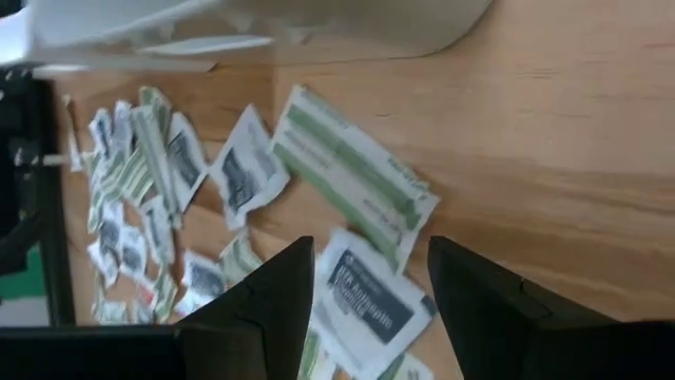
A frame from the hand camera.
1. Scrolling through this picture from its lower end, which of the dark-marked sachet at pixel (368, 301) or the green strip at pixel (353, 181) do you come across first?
The dark-marked sachet
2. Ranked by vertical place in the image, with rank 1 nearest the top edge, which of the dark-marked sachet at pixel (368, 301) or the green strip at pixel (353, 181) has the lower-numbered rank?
The green strip
